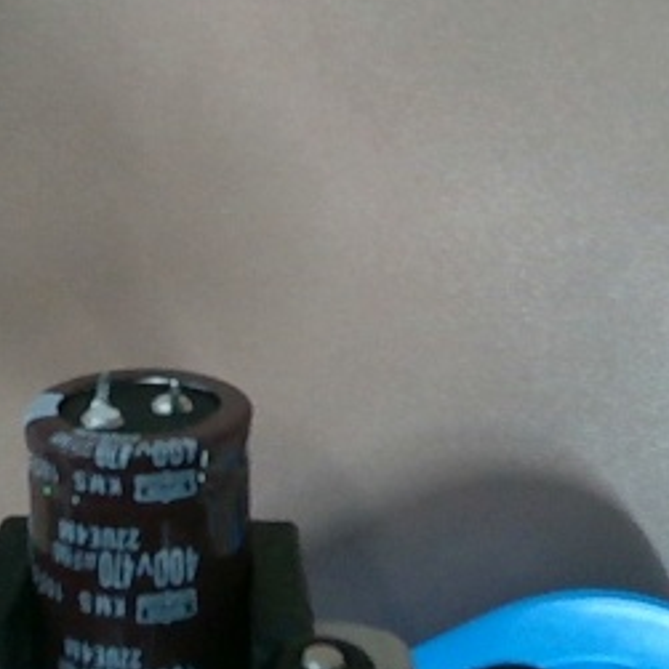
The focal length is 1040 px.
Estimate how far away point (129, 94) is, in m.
0.198
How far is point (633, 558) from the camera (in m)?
0.209
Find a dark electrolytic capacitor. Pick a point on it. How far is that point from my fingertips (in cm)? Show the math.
Where the fingertips would meet: pixel (146, 615), depth ≈ 16.4 cm
Dark electrolytic capacitor: pixel (139, 451), depth ≈ 12.3 cm
Forward = object depth − fingertip depth = 12.3 − 16.4 = -4.1 cm
Right of the fingertips ≈ 0.2 cm
Down from the fingertips ≈ -3.5 cm
Distance = √(forward² + right² + down²) = √((-4.1)² + 0.2² + (-3.5)²) = 5.4 cm
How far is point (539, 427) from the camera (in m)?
0.205
